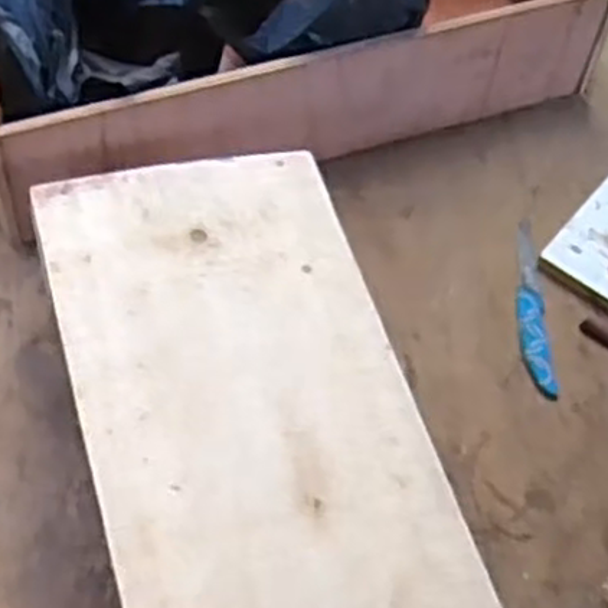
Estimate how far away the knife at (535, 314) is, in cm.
80.9
